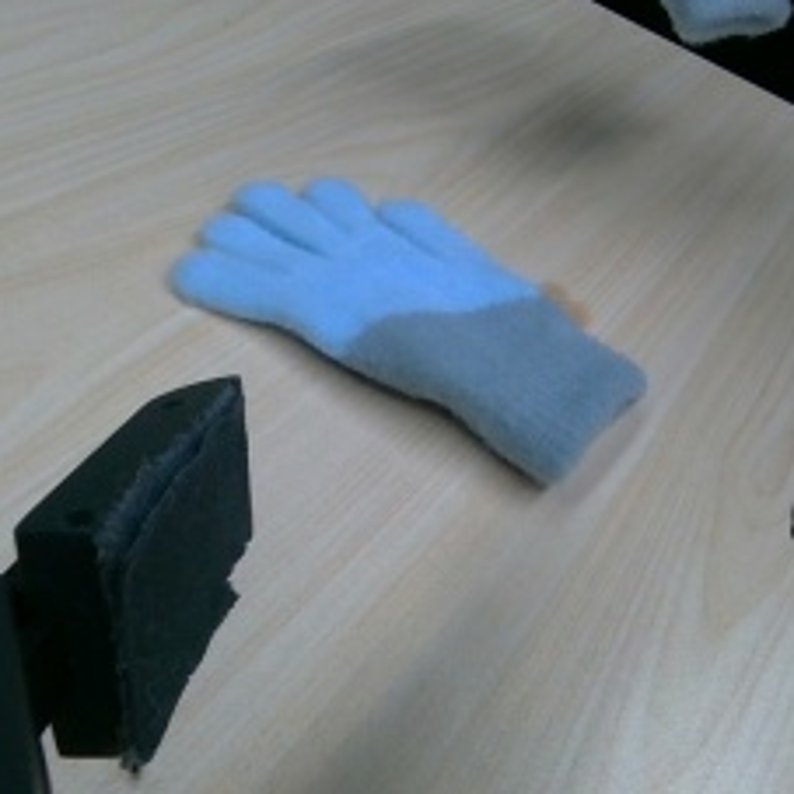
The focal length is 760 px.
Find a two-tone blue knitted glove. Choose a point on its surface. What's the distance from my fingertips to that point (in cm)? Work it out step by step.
Where the fingertips would meet: pixel (523, 425), depth ~ 11.4 cm
Two-tone blue knitted glove: pixel (407, 313), depth ~ 21.4 cm
Forward = object depth - fingertip depth = 21.4 - 11.4 = 10.0 cm
Right of the fingertips ~ -2.4 cm
Down from the fingertips ~ -2.5 cm
Distance = sqrt(forward**2 + right**2 + down**2) = sqrt(10.0**2 + (-2.4)**2 + (-2.5)**2) = 10.6 cm
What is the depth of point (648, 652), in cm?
17.5
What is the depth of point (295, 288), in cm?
21.2
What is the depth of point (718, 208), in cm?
33.0
